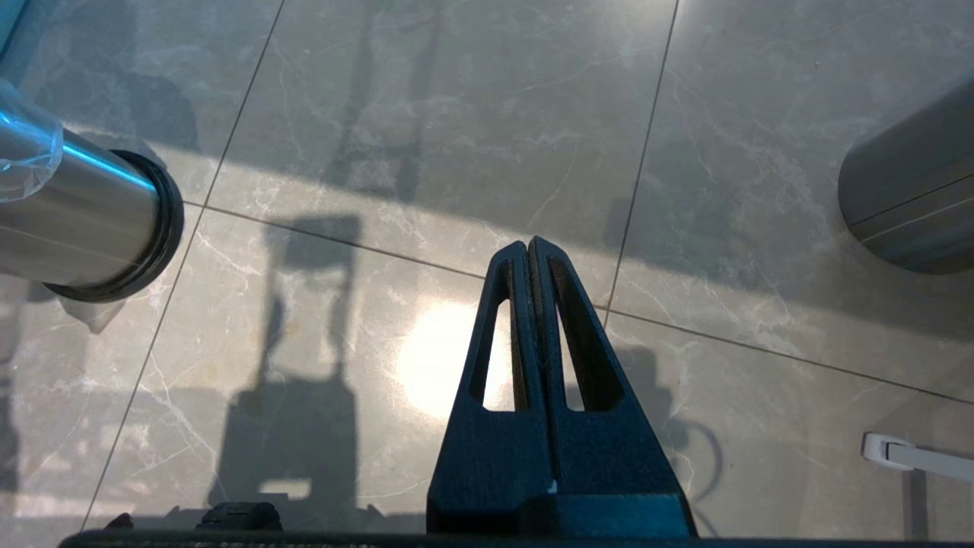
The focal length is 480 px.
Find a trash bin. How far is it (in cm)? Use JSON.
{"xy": [89, 199], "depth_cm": 56.1}
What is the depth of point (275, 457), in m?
0.632
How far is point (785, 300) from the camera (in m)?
0.626
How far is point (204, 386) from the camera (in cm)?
65.6
